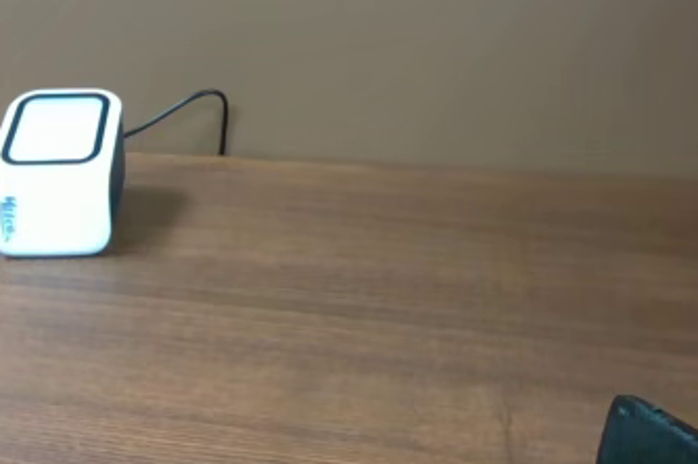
- Say whether the arm needs to shift left or right to align with the white scanner.
A) left B) right
- A) left
- would 70 centimetres of forward travel leave the gripper short of the white scanner
A) Yes B) No
- B) No
